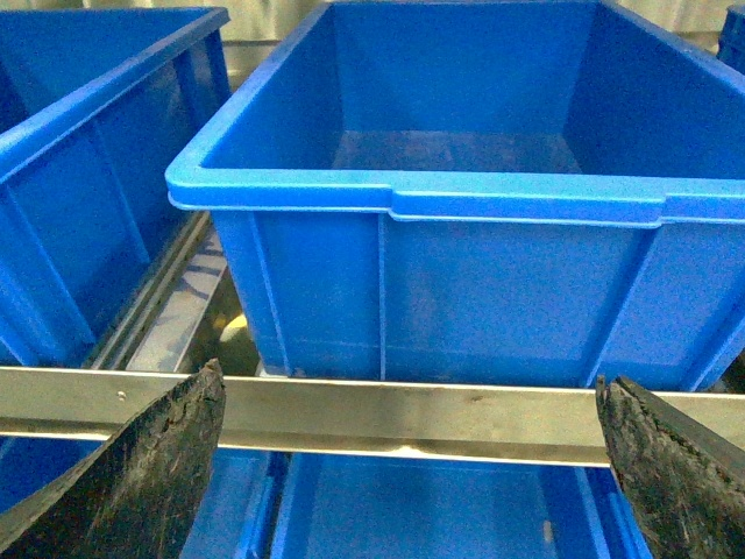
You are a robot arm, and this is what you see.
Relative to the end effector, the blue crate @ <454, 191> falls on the right.
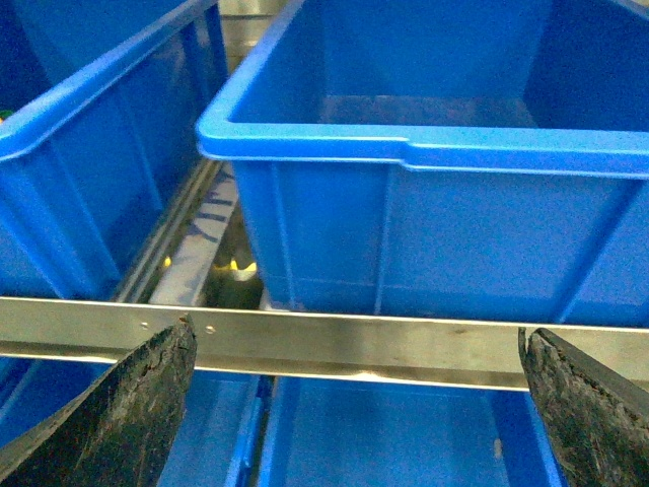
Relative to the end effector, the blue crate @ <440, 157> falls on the right.
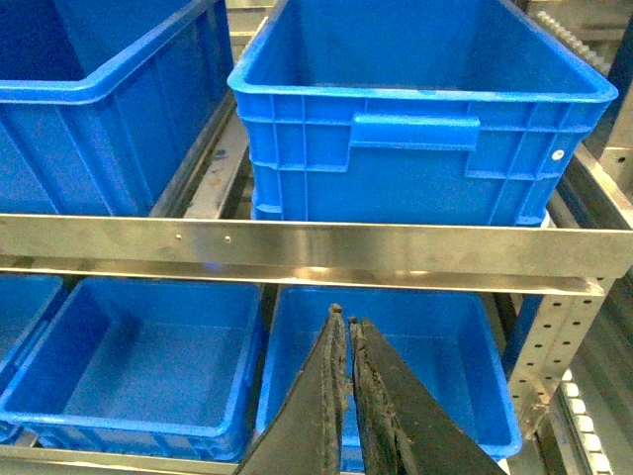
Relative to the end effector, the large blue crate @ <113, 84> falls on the left.
